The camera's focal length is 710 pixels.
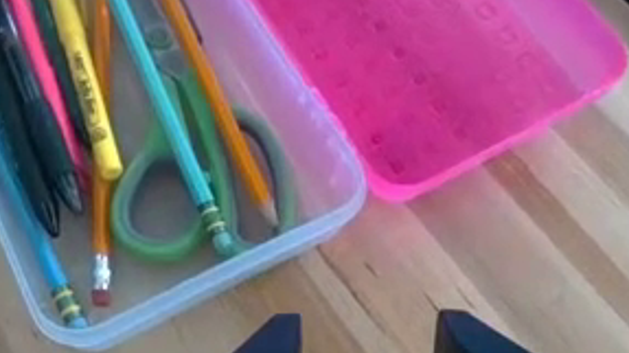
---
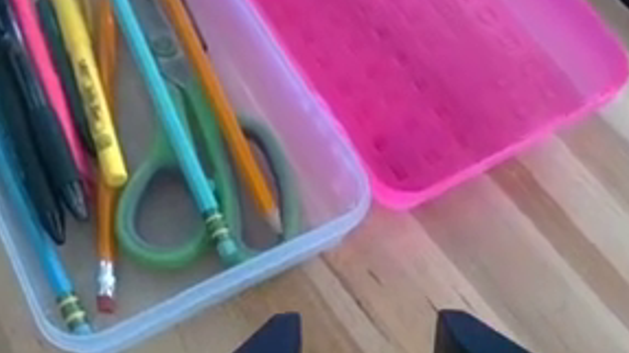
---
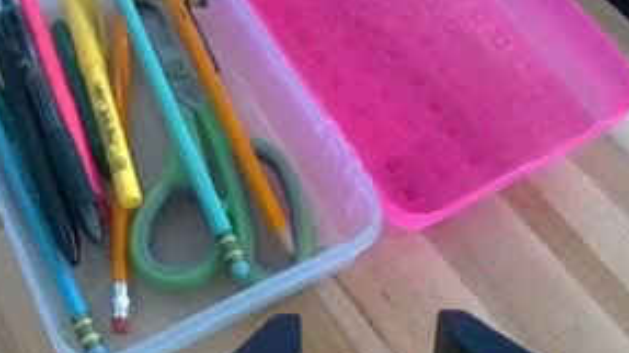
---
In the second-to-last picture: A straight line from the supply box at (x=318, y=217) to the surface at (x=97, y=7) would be 14.8 centimetres long.
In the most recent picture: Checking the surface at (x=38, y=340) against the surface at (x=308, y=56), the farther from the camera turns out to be the surface at (x=308, y=56).
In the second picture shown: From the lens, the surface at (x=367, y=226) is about 30.6 centimetres away.
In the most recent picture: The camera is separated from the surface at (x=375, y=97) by 34.7 centimetres.
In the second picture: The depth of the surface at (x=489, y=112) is 34.4 centimetres.
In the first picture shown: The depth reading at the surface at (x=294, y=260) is 29.2 centimetres.
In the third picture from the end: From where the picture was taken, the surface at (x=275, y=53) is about 32.6 centimetres away.
